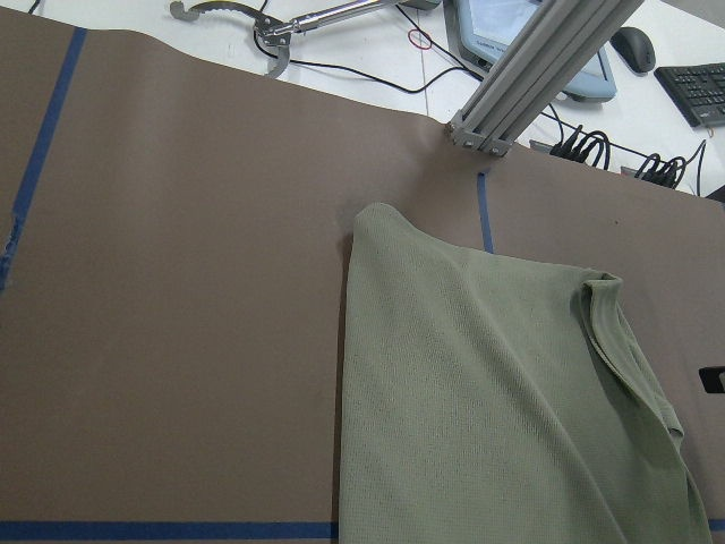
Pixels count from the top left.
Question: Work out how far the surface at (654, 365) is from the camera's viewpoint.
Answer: The surface at (654, 365) sits about 539 mm away.

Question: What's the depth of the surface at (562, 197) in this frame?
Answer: It's roughly 602 mm from the lens.

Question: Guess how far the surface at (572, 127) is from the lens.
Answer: The camera is 824 mm from the surface at (572, 127).

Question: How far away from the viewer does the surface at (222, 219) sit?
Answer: 430 mm or so.

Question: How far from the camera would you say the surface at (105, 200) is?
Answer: The depth is 401 mm.

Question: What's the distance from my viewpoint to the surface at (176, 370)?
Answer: Maybe 366 mm.

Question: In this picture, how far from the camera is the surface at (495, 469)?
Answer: 417 mm from the camera.

